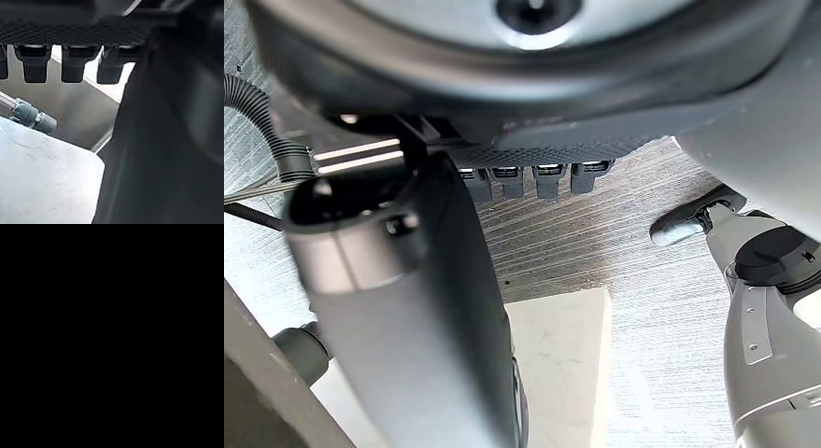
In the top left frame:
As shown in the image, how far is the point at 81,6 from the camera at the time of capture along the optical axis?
0.172ft

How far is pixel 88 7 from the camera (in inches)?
2.08

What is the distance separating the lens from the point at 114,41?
7.5cm

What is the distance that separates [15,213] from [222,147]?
4.78 inches

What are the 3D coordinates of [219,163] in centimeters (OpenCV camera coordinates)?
(1.5, 0.8, 5.0)

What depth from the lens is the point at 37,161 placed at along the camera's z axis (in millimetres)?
157

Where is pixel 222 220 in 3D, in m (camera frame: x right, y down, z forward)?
(0.017, 0.017, 0.053)

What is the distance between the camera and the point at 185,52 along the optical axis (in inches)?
2.06

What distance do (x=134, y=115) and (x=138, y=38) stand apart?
20 mm

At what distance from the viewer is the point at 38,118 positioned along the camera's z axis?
0.683 ft

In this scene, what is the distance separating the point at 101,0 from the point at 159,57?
14 mm

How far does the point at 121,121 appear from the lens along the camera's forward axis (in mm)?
67

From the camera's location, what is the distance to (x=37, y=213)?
0.494 feet

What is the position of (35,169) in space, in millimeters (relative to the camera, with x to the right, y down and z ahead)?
(-39, 30, 155)

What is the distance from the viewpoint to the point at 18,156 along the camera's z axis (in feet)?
0.495
